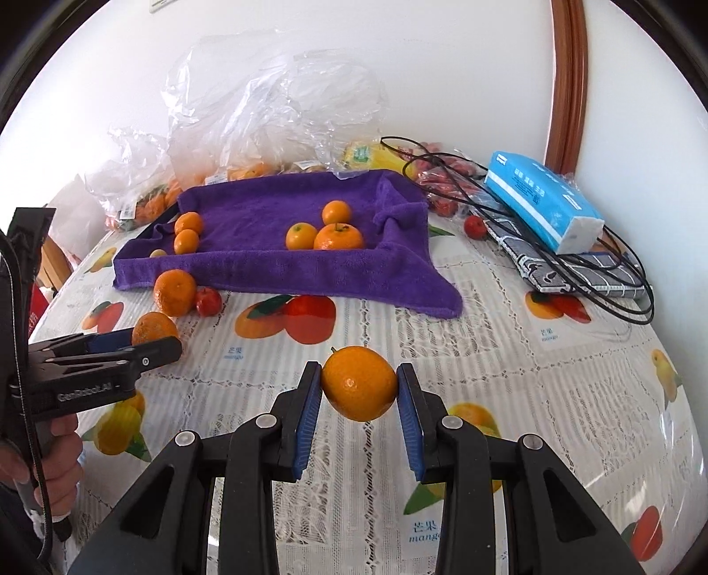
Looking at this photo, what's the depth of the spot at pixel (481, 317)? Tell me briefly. The spot at pixel (481, 317) sits about 20.2cm away.
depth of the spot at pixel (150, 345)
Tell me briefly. It's about 14.3cm away.
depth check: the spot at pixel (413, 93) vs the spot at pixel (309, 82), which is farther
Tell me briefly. The spot at pixel (413, 93) is the more distant one.
